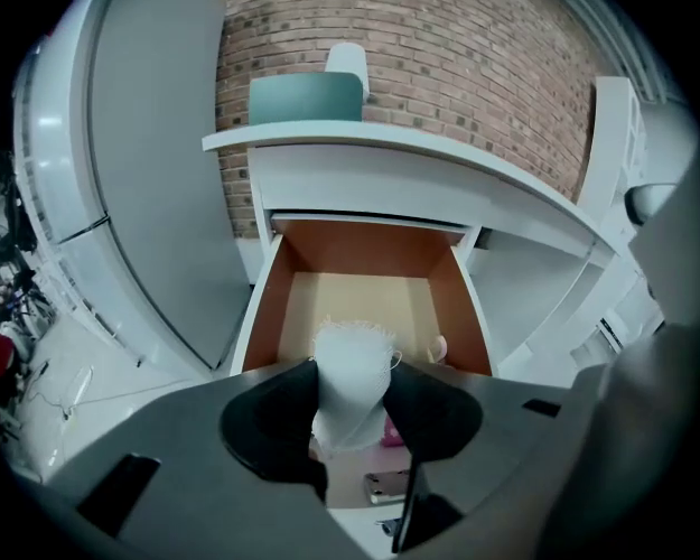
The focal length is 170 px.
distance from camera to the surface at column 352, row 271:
32.6 cm
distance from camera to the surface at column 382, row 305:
29.6 cm
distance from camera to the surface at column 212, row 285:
58.2 cm
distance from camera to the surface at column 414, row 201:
19.8 cm
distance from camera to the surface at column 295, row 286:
31.3 cm
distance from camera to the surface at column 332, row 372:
8.4 cm
